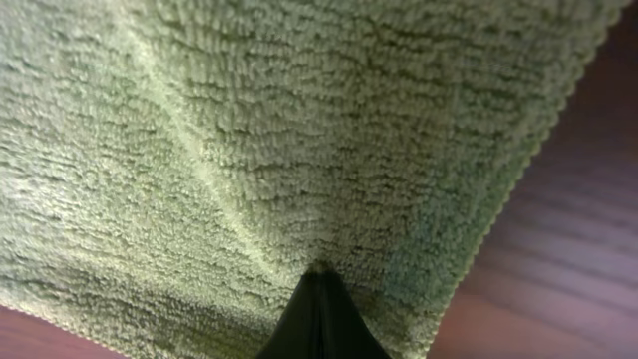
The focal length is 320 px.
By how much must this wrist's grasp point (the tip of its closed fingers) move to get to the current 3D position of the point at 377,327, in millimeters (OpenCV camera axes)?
(19, 10, 2)

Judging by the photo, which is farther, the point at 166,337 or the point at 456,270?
the point at 166,337

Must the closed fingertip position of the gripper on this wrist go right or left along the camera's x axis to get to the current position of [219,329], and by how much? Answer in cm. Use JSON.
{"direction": "left", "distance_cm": 3.2}

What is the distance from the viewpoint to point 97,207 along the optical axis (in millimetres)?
88

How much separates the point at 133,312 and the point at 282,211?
6.8 centimetres

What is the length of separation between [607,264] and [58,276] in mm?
159

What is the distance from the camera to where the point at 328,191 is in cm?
7.8

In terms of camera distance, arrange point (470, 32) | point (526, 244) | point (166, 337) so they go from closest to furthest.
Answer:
point (470, 32) → point (526, 244) → point (166, 337)

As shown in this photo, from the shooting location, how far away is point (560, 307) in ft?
0.32

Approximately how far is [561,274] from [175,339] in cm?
12.1

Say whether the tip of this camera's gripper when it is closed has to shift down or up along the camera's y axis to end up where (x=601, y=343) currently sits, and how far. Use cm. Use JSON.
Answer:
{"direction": "down", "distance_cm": 1.9}

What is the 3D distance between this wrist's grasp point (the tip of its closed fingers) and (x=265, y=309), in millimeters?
18

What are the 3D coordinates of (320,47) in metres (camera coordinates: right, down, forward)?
(0.001, -0.025, 0.061)

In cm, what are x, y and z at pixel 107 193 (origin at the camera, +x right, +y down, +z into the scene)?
(-5.5, 0.4, 8.5)

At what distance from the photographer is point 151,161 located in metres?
0.08

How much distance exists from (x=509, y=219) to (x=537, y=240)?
0.01 meters

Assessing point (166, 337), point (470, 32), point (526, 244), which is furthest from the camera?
point (166, 337)

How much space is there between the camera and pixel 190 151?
76mm

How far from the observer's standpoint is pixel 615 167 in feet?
0.22

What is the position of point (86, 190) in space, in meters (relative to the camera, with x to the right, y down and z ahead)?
(-0.061, 0.003, 0.085)

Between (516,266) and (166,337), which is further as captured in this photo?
(166,337)

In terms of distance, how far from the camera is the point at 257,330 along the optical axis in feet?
0.35

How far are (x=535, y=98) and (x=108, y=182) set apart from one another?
0.328 feet

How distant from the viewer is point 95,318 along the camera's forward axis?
106mm

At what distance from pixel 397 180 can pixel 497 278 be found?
0.153ft

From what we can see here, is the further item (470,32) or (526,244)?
(526,244)

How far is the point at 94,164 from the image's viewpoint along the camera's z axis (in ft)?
0.26
